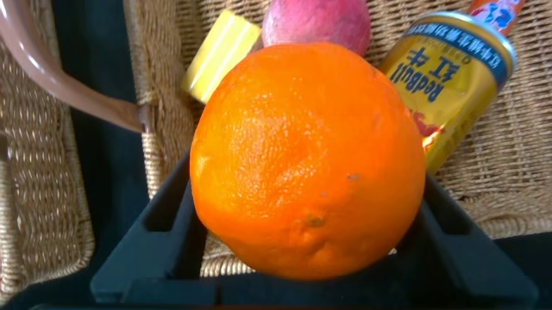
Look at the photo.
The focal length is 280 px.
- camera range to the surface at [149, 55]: 16.9 cm
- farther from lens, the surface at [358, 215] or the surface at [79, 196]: the surface at [79, 196]
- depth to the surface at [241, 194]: 6.8 cm
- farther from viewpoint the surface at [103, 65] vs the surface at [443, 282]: the surface at [103, 65]
